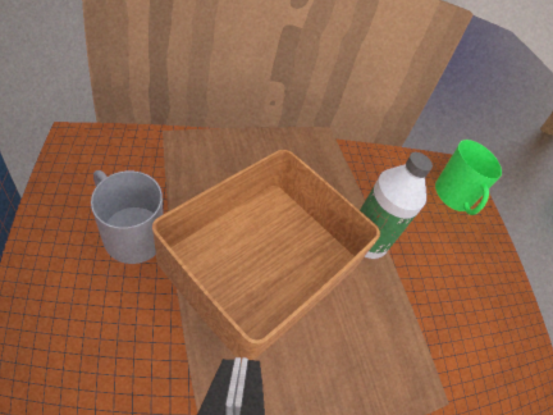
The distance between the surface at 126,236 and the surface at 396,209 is 0.32 m.
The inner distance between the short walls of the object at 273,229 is 0.21 m.
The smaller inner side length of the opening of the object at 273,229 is 0.17 m.
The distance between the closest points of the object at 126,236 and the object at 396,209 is 0.26 m.
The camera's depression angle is 51 degrees.
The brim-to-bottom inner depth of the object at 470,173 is 0.09 m.
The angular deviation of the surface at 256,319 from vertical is 90 degrees.
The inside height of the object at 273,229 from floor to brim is 0.07 m.
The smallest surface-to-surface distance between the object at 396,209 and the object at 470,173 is 0.16 m.
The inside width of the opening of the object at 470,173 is 0.09 m.
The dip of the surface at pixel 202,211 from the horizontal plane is 90 degrees.
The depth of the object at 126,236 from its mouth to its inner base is 0.07 m.
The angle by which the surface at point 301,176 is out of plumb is 0 degrees.
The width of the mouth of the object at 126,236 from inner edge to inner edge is 0.08 m.
